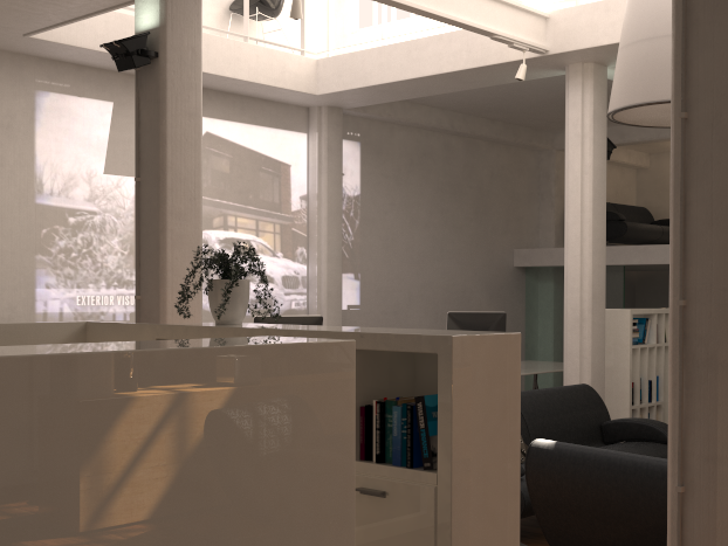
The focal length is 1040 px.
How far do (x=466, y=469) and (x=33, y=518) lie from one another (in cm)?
215

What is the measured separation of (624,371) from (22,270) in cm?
771

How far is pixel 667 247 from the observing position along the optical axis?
18030 millimetres

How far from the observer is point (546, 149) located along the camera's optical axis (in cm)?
2069

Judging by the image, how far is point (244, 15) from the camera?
1452cm

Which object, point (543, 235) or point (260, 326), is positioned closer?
point (260, 326)

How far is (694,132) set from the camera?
517cm

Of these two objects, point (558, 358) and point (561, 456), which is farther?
point (558, 358)

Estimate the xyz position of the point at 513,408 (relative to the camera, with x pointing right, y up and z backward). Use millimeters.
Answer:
(733, -667, -5045)

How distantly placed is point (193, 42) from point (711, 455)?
5.41 metres

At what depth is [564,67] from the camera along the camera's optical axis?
13227 mm

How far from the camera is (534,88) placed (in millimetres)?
16279

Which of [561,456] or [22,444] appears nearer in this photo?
[22,444]

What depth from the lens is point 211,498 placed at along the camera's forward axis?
3719 millimetres

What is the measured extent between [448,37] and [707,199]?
29.2 ft

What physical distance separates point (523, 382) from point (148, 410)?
1757 cm

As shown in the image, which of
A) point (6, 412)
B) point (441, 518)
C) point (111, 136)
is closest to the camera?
point (6, 412)

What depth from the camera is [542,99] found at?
1724cm

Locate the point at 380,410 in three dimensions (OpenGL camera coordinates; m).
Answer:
(0.08, -0.67, -5.04)

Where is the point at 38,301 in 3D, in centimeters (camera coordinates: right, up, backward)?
(-403, -35, -1312)

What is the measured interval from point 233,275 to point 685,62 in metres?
2.76

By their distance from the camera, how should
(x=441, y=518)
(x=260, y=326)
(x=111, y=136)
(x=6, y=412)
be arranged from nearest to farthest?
(x=6, y=412) < (x=441, y=518) < (x=260, y=326) < (x=111, y=136)

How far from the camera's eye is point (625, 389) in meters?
13.4
